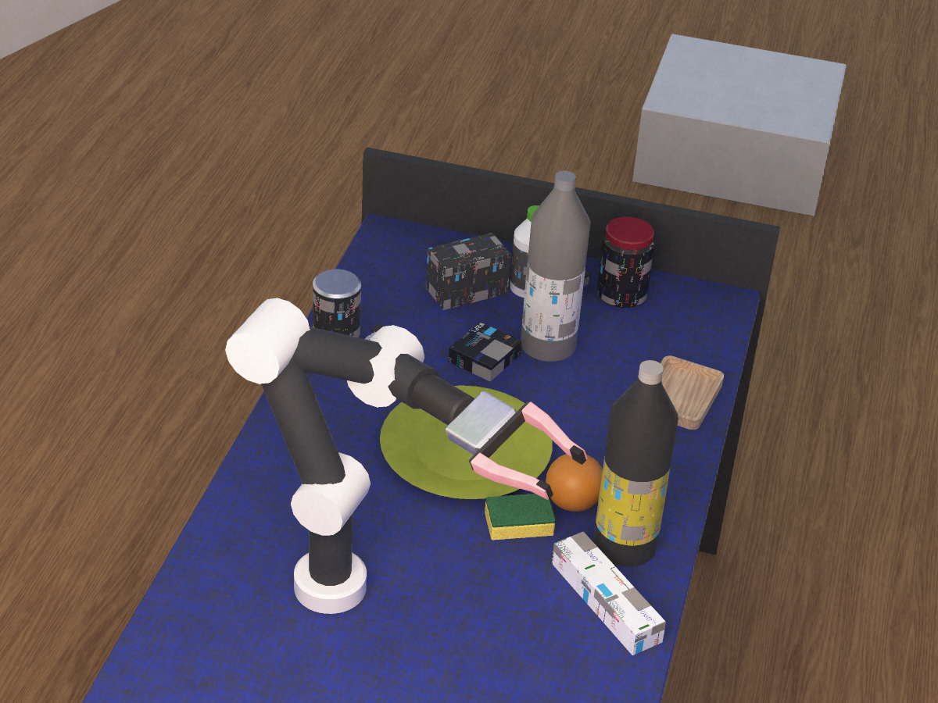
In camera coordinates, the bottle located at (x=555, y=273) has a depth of two hundred sixty-five centimetres.
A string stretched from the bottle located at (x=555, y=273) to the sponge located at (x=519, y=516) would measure forty-one centimetres.
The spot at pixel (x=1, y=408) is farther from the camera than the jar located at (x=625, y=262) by seventy-one centimetres.
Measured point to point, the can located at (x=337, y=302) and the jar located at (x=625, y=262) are forty-seven centimetres apart.
